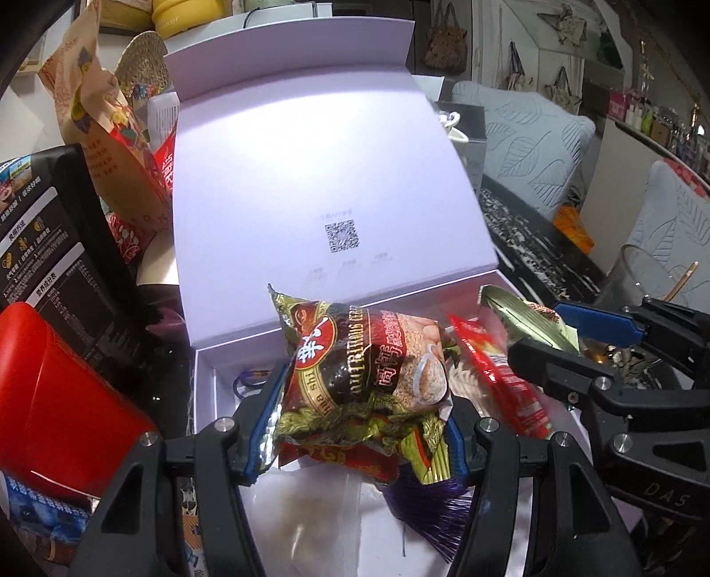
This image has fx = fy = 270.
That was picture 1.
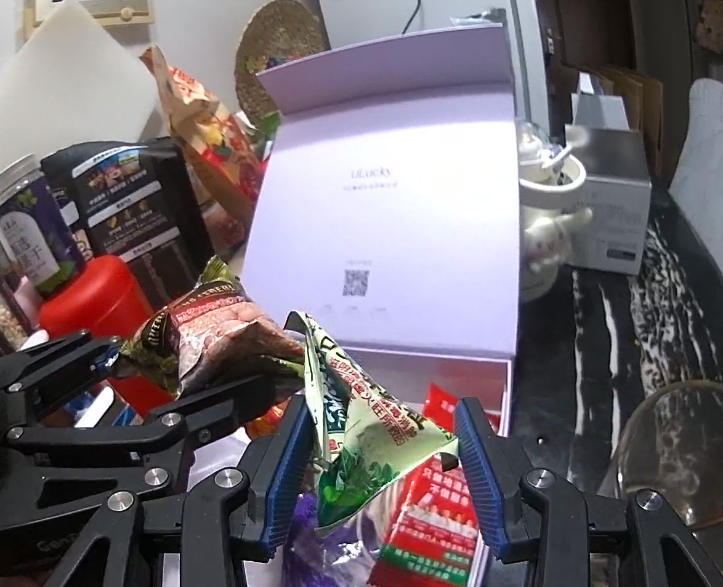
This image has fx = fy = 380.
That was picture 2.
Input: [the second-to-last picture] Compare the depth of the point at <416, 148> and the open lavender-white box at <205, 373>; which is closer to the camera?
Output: the open lavender-white box at <205, 373>
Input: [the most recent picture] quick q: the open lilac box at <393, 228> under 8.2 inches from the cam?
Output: nope
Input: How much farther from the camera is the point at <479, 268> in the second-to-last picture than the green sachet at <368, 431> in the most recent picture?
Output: 3.2 inches
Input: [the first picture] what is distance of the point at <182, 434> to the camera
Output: 6.4 inches
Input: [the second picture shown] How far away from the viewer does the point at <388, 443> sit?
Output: 4.0 inches
